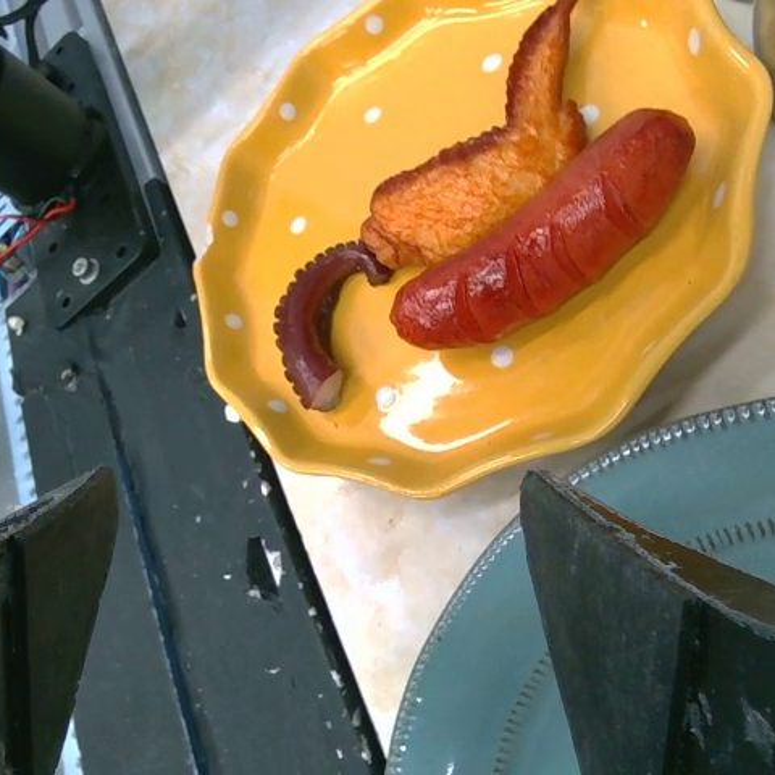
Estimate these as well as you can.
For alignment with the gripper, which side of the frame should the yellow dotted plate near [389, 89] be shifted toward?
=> Left
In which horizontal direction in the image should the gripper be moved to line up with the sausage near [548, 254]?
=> Right
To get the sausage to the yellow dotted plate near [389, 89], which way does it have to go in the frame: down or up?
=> Up
